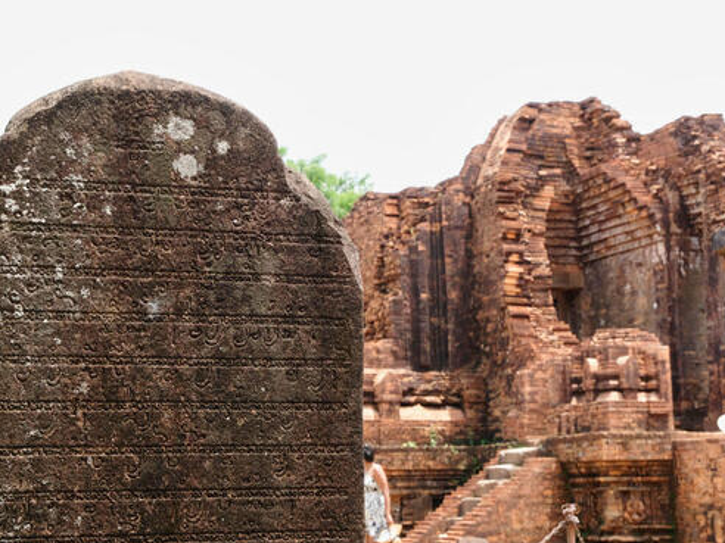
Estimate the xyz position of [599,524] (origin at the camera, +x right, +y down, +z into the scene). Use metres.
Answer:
(2.58, 2.76, 14.05)

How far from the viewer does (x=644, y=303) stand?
19.7 m

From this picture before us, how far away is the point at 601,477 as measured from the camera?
549 inches

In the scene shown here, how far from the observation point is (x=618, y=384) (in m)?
16.0

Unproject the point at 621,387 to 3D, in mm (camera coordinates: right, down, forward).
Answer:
(3197, 1440, 15923)

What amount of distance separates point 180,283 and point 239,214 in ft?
1.14

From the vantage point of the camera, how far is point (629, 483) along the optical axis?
13698mm

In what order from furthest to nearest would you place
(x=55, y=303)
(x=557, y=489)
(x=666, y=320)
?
(x=666, y=320), (x=557, y=489), (x=55, y=303)

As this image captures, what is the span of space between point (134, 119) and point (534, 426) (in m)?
13.6

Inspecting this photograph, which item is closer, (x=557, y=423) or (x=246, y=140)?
(x=246, y=140)

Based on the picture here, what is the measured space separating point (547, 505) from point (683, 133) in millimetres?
7709

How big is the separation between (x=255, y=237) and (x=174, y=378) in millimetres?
609

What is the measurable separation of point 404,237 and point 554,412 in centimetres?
468

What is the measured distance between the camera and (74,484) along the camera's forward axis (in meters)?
4.44

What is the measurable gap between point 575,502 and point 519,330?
4.38 metres

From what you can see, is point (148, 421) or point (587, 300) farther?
point (587, 300)

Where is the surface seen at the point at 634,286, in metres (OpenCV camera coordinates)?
(4.22, 0.23, 19.99)

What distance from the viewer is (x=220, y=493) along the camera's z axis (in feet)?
15.1

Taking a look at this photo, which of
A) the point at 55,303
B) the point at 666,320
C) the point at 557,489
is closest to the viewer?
the point at 55,303

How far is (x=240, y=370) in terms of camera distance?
15.3 feet

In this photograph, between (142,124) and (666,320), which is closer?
(142,124)

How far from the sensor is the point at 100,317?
14.8ft

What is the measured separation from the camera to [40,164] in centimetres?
455
